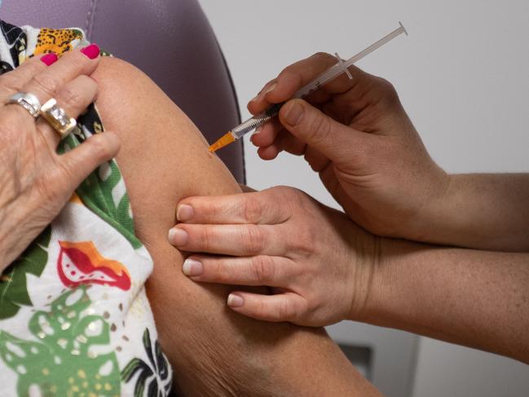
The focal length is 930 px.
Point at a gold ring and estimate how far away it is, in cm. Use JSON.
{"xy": [58, 118], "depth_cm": 54.5}
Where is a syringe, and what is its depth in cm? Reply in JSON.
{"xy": [303, 90], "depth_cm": 65.3}
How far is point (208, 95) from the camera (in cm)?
80.0
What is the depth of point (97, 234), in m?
0.556
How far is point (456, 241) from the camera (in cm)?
70.3
